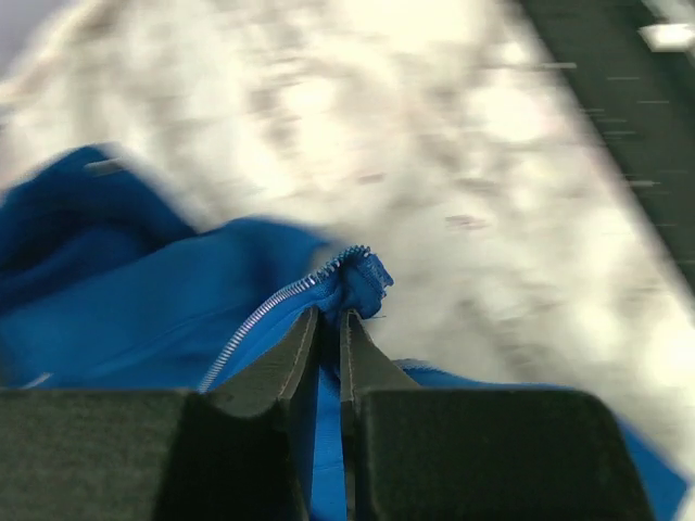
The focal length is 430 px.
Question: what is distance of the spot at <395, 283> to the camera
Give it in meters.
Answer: 0.321

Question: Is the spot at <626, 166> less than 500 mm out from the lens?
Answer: yes

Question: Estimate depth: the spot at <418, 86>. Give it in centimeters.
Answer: 31.2

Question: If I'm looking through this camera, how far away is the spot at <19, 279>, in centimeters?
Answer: 28.3

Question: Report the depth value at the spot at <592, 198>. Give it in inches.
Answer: 10.0

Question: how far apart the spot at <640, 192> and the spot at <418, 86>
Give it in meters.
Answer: 0.163

